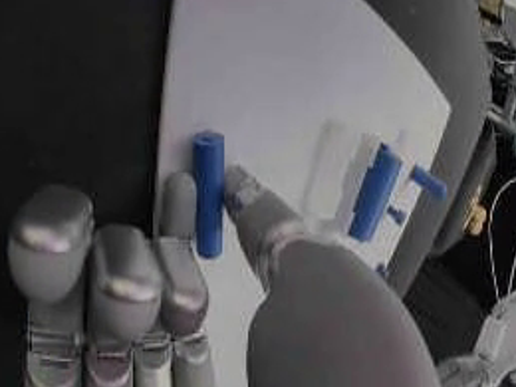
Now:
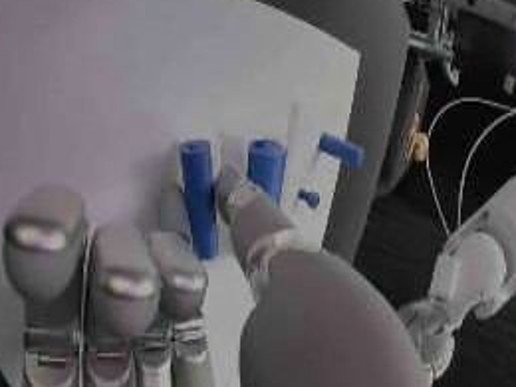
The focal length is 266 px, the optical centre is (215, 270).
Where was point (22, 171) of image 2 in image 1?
[241, 72]
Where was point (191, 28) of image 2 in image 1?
[360, 34]
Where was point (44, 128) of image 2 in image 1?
[265, 50]
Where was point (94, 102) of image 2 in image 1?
[298, 52]
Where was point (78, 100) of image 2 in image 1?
[289, 44]
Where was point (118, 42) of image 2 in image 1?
[320, 19]
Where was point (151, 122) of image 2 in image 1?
[324, 89]
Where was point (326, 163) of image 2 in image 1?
[411, 189]
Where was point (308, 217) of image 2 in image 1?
[390, 236]
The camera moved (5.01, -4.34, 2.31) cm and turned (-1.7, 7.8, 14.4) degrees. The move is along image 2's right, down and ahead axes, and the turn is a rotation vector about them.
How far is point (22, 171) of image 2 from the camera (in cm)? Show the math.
Same point in image 1: (241, 72)
Lens distortion: too large to triangulate
Depth by eye ≈ 8.0 cm
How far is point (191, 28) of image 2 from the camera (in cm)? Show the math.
Same point in image 1: (360, 34)
Lens distortion: too large to triangulate
Depth by eye ≈ 10.5 cm
